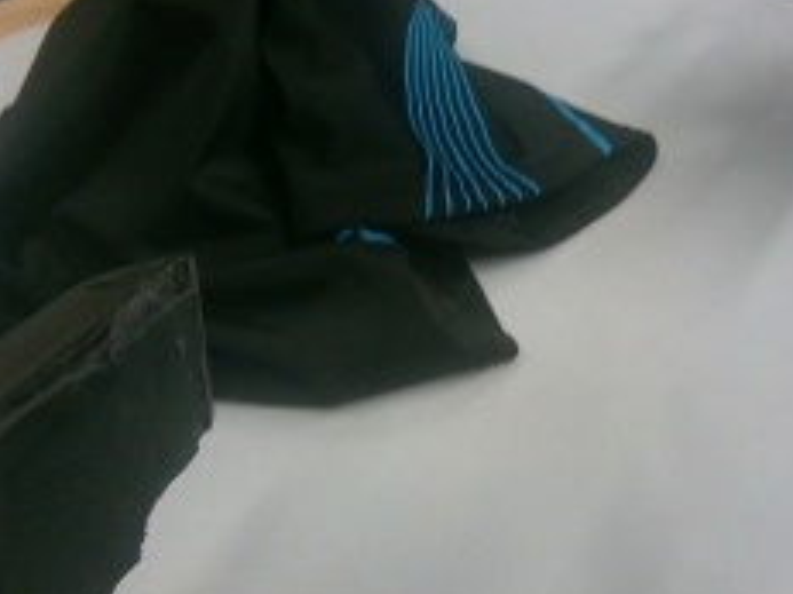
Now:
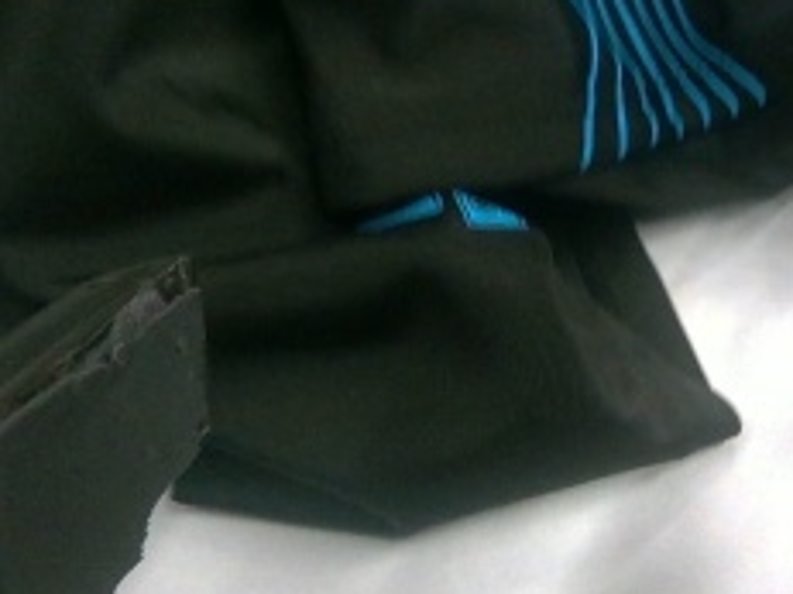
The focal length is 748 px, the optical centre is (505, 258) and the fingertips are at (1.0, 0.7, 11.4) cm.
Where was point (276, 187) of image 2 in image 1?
[266, 230]
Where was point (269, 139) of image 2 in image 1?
[263, 207]
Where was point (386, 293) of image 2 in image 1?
[323, 272]
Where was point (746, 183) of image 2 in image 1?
[535, 239]
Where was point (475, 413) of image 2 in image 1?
[369, 335]
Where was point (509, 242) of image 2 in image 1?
[385, 249]
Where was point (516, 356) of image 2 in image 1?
[389, 302]
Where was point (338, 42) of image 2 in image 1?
[298, 159]
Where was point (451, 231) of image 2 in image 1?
[355, 243]
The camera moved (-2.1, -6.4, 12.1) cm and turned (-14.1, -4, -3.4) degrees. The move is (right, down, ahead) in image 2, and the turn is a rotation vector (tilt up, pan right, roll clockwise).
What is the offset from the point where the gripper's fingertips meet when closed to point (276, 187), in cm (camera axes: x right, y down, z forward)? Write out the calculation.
Match in image 1: (266, 230)
Lens distortion: small
Corrected for the turn = (266, 230) rotated by (14.1, 4, 3.4) degrees = (321, 29)
Parallax in y = 29 - 187 = -158 px
Pixels from centre = 29 - 258 = -229 px
Depth = (focal length × move down - pixels from centre × move ahead) / parallax = (748 × (-6.4) - (-229) × 12.1) / (-158) = (-4787.2 - (-2770.9)) / (-158) = -2016.3 / (-158) = 12.8 cm
Right of the camera = (x - centre x) × depth / focal length = (276 - 505) × 12.8 / 748 = -3.9 cm
Down from the camera = (y - centre y) × depth / focal length = (187 - 258) × 12.8 / 748 = -1.2 cm
From the fingertips = (right, down, depth) - fingertips = (-3.9, -1.2, 12.8) - (1.0, 0.7, 11.4) = (-4.9, -1.9, 1.4) cm
Would closing now pinch that exact spot? no
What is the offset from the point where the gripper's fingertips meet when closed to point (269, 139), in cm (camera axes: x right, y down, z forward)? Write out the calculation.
Match in image 1: (263, 207)
Lens distortion: small
Corrected for the turn = (263, 207) rotated by (14.1, 4, 3.4) degrees = (318, 5)
Parallax in y = 5 - 139 = -134 px
Pixels from centre = 5 - 258 = -253 px
Depth = (focal length × move down - pixels from centre × move ahead) / parallax = (748 × (-6.4) - (-253) × 12.1) / (-134) = (-4787.2 - (-3061.3)) / (-134) = -1725.9 / (-134) = 12.9 cm
Right of the camera = (x - centre x) × depth / focal length = (269 - 505) × 12.9 / 748 = -4.1 cm
Down from the camera = (y - centre y) × depth / focal length = (139 - 258) × 12.9 / 748 = -2.1 cm
From the fingertips = (right, down, depth) - fingertips = (-4.1, -2.1, 12.9) - (1.0, 0.7, 11.4) = (-5.1, -2.8, 1.5) cm
Would closing now pinch that exact spot? no
